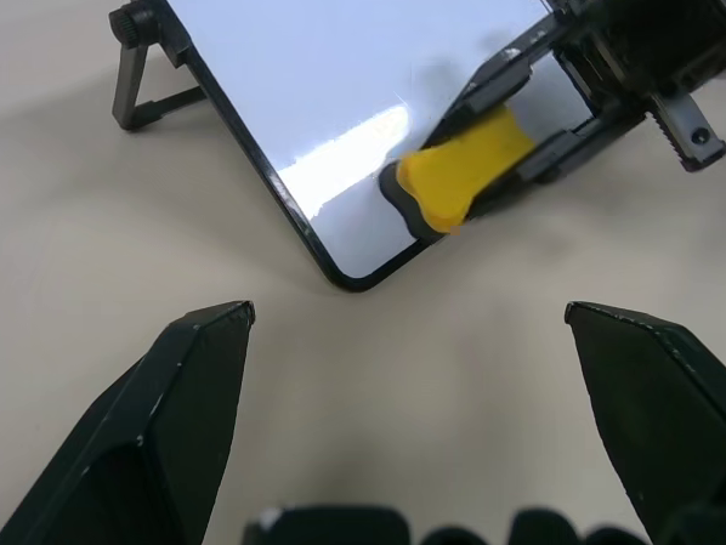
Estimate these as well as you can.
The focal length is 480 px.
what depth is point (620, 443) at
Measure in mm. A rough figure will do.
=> 80mm
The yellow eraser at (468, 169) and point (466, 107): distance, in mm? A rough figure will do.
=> 21mm
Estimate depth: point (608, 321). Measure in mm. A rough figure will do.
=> 87mm
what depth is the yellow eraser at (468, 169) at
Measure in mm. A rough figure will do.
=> 169mm
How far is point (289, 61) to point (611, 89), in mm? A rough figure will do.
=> 115mm
